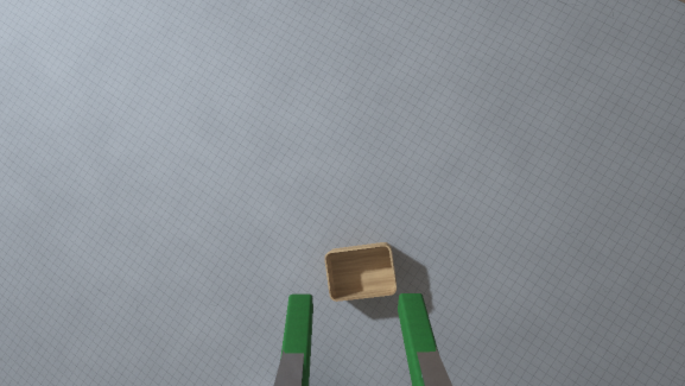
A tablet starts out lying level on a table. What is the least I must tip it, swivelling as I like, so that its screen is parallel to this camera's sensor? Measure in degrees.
8
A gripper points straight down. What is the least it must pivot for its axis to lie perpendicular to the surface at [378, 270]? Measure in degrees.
0
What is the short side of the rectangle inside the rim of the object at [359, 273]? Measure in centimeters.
4.9
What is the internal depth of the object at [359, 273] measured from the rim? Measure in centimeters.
2.6
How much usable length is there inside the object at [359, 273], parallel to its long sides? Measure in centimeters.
6.7
